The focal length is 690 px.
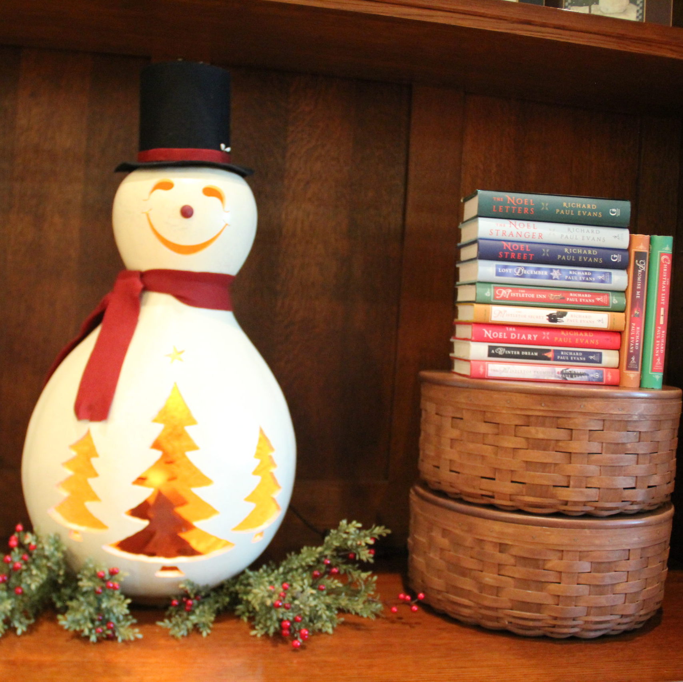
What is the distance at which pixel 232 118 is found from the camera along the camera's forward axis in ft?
3.65

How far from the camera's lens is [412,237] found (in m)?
1.16

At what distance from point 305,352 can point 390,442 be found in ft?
0.69

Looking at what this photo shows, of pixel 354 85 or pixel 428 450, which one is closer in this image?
pixel 428 450

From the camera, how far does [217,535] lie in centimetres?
82

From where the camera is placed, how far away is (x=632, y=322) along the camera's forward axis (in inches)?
37.8

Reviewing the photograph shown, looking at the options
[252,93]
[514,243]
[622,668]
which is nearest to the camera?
[622,668]

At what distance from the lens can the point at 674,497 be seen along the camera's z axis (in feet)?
3.87

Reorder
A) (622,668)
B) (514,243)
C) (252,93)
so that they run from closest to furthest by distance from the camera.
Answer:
(622,668)
(514,243)
(252,93)

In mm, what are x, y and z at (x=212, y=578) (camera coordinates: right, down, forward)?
(-159, 295, 849)

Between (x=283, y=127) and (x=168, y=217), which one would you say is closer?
(x=168, y=217)

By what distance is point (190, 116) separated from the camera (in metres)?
0.87

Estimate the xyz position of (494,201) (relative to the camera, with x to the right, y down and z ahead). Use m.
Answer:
(0.21, -0.19, 0.95)

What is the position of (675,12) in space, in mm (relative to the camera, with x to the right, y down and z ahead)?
(500, -491, 1024)

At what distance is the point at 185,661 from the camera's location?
76 centimetres

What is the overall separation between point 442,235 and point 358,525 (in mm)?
518

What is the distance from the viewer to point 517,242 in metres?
0.95

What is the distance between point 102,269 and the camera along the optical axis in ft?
3.59

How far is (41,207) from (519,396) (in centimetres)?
78

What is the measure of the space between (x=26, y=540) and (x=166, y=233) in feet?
1.30

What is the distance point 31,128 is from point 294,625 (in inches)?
32.9

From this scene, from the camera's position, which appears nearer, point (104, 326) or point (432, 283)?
point (104, 326)

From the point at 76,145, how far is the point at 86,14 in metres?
0.21
